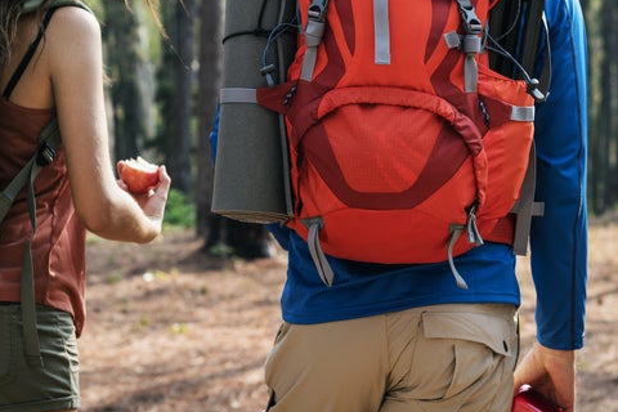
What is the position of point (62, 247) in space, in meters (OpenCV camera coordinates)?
(-0.50, 0.08, 2.38)

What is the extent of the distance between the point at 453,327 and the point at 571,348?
0.34 m

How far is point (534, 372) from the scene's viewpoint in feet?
8.08

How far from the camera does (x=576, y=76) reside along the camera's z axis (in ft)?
7.69

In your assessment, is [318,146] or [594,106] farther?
[594,106]

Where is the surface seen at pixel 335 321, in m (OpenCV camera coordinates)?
(0.05, 0.22, 2.25)

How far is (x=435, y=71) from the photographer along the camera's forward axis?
2.06 metres

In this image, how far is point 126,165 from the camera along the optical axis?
8.51 feet

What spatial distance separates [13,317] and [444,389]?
0.85 metres

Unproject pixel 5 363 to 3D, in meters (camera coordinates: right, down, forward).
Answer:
(-0.58, 0.30, 2.23)

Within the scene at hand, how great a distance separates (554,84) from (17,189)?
1106mm

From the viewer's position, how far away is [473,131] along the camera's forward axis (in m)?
2.05

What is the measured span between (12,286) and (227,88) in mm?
570

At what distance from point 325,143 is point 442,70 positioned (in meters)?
0.25

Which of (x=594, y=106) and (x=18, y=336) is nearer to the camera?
(x=18, y=336)

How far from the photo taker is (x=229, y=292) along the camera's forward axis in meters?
10.5

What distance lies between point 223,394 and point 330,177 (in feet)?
16.3

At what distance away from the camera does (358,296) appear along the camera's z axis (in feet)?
7.32

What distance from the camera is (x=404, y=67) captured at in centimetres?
203

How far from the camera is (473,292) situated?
2226 millimetres

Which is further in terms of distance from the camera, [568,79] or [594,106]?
[594,106]
